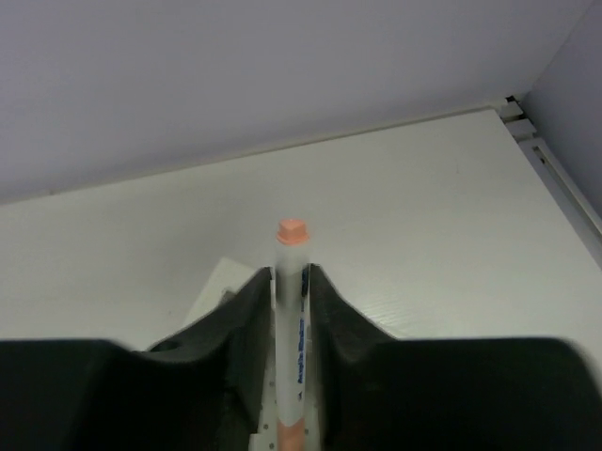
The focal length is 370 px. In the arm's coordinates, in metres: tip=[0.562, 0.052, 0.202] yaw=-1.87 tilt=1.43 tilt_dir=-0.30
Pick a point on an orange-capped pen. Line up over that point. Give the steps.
Orange-capped pen: pixel (293, 320)
Going straight down, the gripper lands at: (289, 276)
Error right in the image ≈ 0.001 m
Error up in the image ≈ -0.014 m
Image right, in the arm's axes = (cos(yaw), sin(yaw)) = (cos(-1.87), sin(-1.87)) = (-0.295, -0.956)
Image up, in the arm's axes = (-sin(yaw), cos(yaw)) = (0.956, -0.295)
Move = error right × image right + error up × image up = 0.001 × (-0.295, -0.956) + (-0.014) × (0.956, -0.295) = (-0.014, 0.003) m
New position = tip + move = (0.562, 0.052) + (-0.014, 0.003) = (0.548, 0.055) m
Distance to move = √((-0.014)² + 0.003²) = 0.014 m
Already lined up (within 0.02 m)? 0.014 < 0.02, so yes
